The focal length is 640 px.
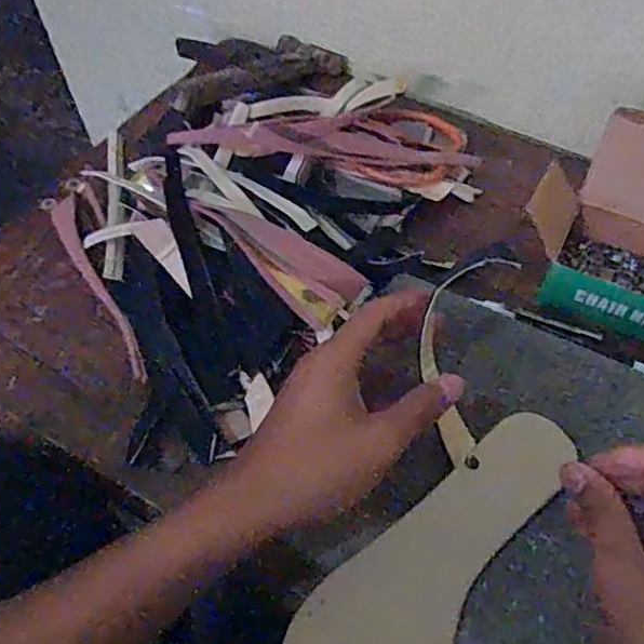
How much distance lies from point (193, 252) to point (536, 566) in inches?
11.89

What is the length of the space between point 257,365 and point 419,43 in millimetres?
353

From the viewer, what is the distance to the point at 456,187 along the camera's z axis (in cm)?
52.2

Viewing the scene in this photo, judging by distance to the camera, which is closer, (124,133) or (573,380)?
(573,380)

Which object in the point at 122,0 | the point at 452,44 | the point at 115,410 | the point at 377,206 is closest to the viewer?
the point at 115,410

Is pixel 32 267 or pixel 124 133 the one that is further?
pixel 124 133

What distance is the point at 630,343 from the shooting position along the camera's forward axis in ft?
1.473

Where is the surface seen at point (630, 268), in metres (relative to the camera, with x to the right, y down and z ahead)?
(0.236, -0.041, 0.485)

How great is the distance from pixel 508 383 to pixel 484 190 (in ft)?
0.603

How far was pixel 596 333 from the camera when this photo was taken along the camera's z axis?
1.501ft

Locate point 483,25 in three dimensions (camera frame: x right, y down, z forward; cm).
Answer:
(13.9, -25.5, 54.6)

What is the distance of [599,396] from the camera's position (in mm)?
424

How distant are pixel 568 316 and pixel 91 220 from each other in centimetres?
38.4

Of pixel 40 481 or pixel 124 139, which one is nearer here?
pixel 40 481

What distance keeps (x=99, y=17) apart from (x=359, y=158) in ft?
1.347

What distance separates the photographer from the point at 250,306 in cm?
44.5

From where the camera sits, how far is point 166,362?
0.447 meters

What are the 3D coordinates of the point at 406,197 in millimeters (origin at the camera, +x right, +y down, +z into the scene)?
(68, -100, 509)

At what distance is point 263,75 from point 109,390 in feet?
1.058

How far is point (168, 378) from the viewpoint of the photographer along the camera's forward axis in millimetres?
442

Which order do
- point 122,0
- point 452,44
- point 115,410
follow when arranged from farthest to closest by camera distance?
point 122,0, point 452,44, point 115,410

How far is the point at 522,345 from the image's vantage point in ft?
1.482

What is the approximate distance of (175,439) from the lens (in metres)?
0.423
